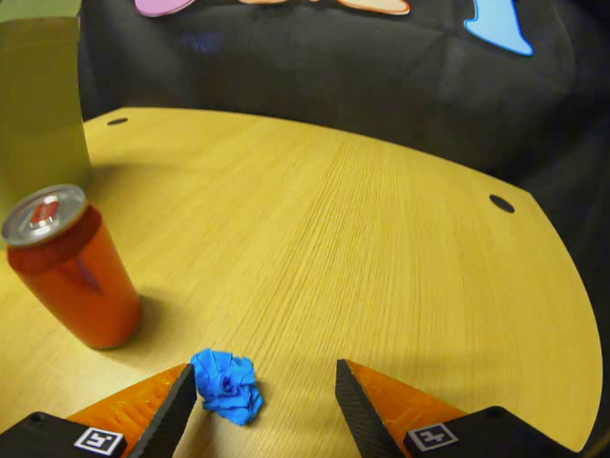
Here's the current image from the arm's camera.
Prompt: In terms of distance from the camera, does pixel (422, 156) exceed pixel (78, 421)?
Response: yes

Prompt: Can you tell how far pixel (334, 123) is from the camera?
Response: approx. 0.633 m

Prompt: distance from camera to pixel (463, 130)?
Response: approx. 0.549 m

Prompt: What is the direct line distance between pixel (422, 156) and pixel (78, 421)?
Response: approx. 0.654 m

Prompt: quick q: pixel (267, 227) under 0.4 m from the cam?
Response: yes

